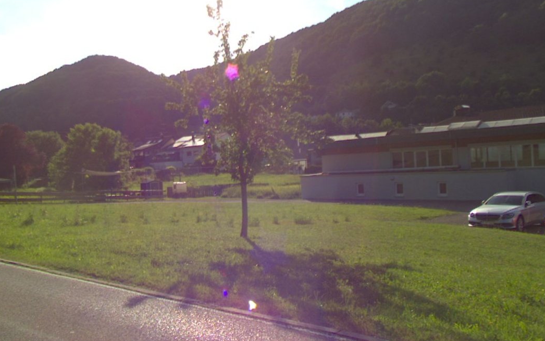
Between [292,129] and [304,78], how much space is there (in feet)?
4.70

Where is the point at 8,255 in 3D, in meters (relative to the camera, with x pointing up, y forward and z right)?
(-1.55, 9.18, -4.92)

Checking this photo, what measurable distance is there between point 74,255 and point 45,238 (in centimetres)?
305

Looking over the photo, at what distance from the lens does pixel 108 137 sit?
6383 cm

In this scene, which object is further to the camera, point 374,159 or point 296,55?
point 374,159

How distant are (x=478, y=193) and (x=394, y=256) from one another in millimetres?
26492

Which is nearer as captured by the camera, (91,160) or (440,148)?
(440,148)

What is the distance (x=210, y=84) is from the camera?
14.9m

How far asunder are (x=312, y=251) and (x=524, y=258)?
5222 mm

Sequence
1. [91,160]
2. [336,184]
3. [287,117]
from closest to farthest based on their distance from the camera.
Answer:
[287,117] → [336,184] → [91,160]

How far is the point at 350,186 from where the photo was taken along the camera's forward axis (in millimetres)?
41977

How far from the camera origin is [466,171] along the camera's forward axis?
126 feet

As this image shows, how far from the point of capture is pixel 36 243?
1230cm

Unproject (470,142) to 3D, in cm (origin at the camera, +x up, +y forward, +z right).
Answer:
(191, 3805, 1355)

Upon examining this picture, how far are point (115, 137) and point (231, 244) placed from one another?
190ft

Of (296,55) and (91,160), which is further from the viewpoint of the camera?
(91,160)

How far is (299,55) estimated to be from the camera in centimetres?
1566

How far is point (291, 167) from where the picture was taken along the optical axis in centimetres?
1451

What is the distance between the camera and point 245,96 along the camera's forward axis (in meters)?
15.2

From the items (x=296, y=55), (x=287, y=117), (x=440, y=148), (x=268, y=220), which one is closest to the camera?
(x=287, y=117)

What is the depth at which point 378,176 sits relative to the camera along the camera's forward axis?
4043cm

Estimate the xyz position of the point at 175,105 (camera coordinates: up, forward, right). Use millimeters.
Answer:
(1812, 14531, -2747)

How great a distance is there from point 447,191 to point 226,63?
26243 millimetres
